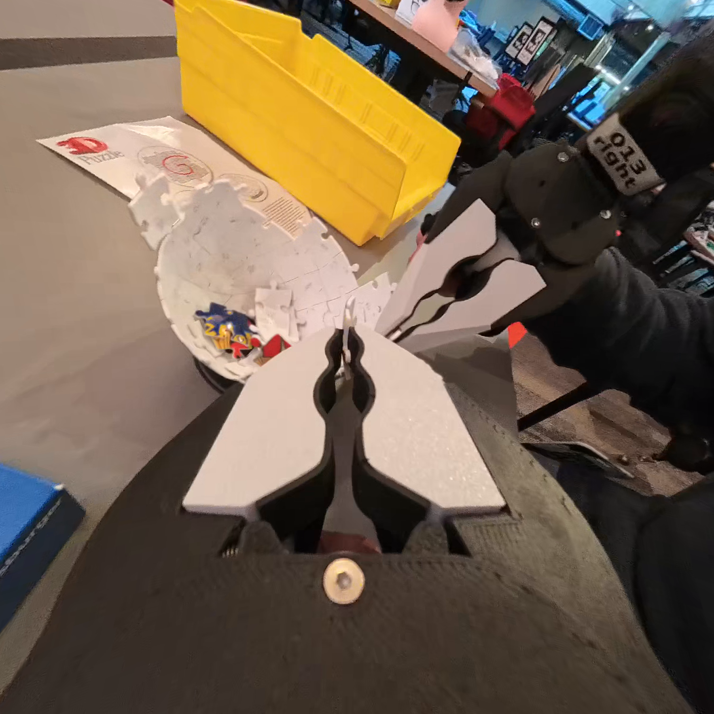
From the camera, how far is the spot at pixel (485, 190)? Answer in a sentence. The camera's distance to the spot at pixel (485, 190) comes out to 18.6 cm.
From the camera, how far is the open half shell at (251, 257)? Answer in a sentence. The camera's distance to the open half shell at (251, 257) comes out to 21.4 cm.
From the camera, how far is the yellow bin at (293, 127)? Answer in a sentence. The camera's distance to the yellow bin at (293, 127) comes out to 31.7 cm.
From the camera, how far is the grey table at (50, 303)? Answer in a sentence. The camera's distance to the grey table at (50, 303) comes out to 18.8 cm.
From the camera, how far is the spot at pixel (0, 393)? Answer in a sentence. The camera's distance to the spot at pixel (0, 393) comes out to 15.4 cm.
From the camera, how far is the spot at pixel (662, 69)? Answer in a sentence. The camera's distance to the spot at pixel (662, 69) comes out to 12.8 cm.
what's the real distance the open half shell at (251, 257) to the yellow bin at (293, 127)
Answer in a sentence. In the real scene, the open half shell at (251, 257) and the yellow bin at (293, 127) are separated by 19.0 cm, point to point.
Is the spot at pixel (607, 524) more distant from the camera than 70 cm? no
